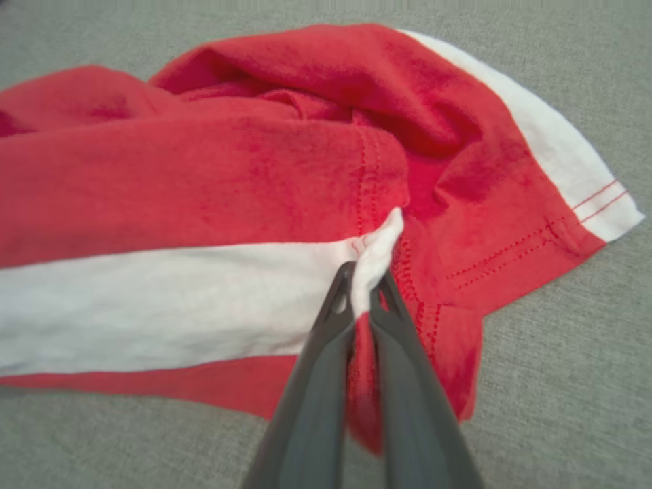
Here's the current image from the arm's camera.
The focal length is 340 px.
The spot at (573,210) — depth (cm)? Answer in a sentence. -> The spot at (573,210) lies at roughly 11.4 centimetres from the camera.
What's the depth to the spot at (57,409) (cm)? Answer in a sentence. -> The estimated depth of the spot at (57,409) from the camera is 12.2 centimetres.
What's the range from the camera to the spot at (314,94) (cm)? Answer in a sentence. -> The depth of the spot at (314,94) is 12.8 centimetres.
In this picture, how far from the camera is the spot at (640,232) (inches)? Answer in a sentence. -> Relative to the camera, the spot at (640,232) sits at a depth of 4.7 inches.
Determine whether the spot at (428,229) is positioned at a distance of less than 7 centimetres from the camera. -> no
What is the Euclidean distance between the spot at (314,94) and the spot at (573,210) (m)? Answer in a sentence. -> Between the spot at (314,94) and the spot at (573,210), the distance is 0.105 metres.
